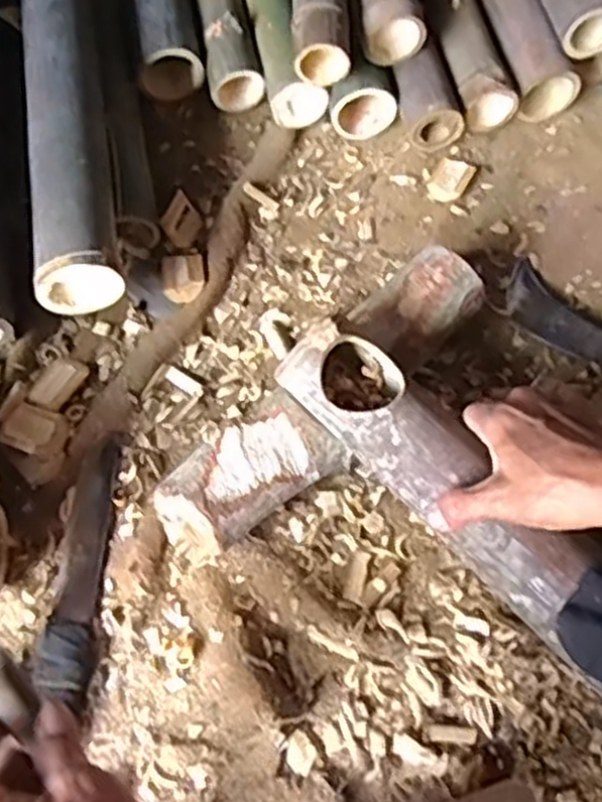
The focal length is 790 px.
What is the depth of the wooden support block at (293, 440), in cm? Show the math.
Edges: (174, 545), (477, 275)
True size ~ 34.2 cm
Apparent size = sqrt((477 - 174)**2 + (545 - 275)**2) = 406 px
Depth = focal length * true size / apparent size = 790 * 34.2 / 406 = 66.5 cm
